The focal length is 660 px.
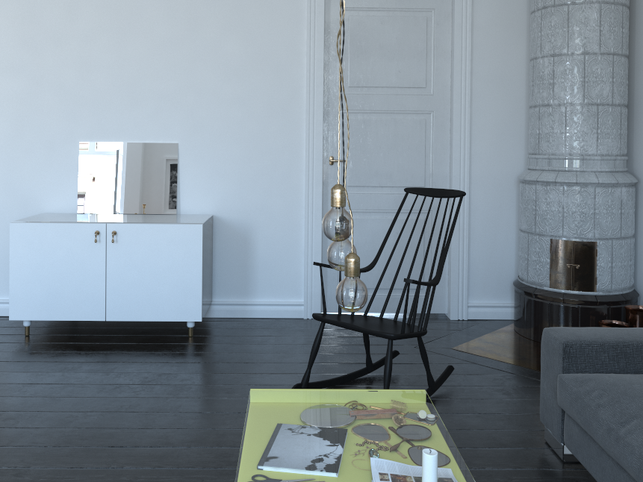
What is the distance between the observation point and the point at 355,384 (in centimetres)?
354

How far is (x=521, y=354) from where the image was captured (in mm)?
4072

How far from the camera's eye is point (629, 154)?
4347mm

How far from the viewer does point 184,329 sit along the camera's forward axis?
4.47 m

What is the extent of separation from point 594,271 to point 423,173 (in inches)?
51.4

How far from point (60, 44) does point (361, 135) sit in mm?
2232

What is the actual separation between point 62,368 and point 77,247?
0.78 metres

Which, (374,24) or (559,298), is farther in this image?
(374,24)

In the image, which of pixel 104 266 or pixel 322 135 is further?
pixel 322 135

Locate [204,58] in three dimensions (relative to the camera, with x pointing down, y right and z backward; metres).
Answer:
(-1.29, -0.83, -4.51)

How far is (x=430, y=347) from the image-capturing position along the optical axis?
4188 mm

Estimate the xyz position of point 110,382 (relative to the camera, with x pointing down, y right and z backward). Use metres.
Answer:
(0.72, -1.09, -3.49)

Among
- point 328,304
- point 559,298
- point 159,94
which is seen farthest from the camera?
point 328,304

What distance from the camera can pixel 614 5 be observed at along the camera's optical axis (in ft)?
13.0

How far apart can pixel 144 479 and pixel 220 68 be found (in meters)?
2.88

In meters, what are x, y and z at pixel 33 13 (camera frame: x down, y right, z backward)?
(-1.59, -2.03, -4.41)

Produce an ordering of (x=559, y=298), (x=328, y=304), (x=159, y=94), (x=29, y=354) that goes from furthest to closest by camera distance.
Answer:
(x=328, y=304) > (x=159, y=94) > (x=559, y=298) > (x=29, y=354)

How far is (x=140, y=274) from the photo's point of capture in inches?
163

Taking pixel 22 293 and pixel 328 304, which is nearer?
pixel 22 293

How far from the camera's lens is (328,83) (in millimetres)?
4627

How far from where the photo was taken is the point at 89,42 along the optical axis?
4456 millimetres

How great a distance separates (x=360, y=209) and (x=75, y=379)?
221 cm

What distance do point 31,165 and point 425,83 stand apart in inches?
113
